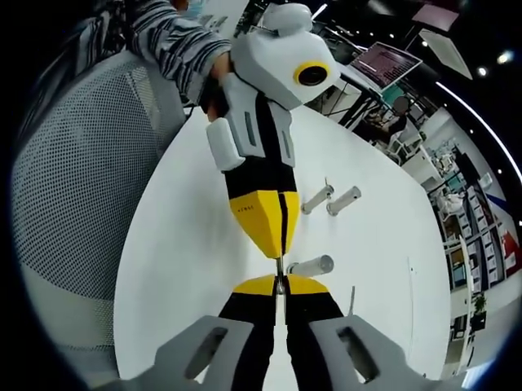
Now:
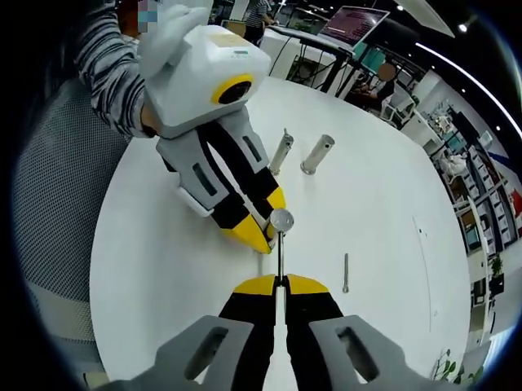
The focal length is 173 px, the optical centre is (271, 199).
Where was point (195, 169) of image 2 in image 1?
moved
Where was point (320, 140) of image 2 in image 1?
[350, 191]
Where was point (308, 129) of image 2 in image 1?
[333, 169]
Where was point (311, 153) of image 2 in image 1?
[339, 199]
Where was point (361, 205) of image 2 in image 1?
[368, 245]
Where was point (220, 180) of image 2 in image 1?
moved
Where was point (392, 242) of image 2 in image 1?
[388, 278]
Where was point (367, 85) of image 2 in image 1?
[380, 117]
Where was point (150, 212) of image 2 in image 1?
[193, 234]
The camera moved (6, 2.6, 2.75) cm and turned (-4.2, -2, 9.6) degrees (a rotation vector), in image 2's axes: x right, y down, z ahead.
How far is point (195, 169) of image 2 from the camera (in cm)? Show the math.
In image 1: it moved, so can't triangulate
Depth by eye ≈ 11.4 cm
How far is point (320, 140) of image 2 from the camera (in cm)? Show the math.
In image 1: (350, 191)
Lens distortion: too large to triangulate
Depth by eye ≈ 21.3 cm
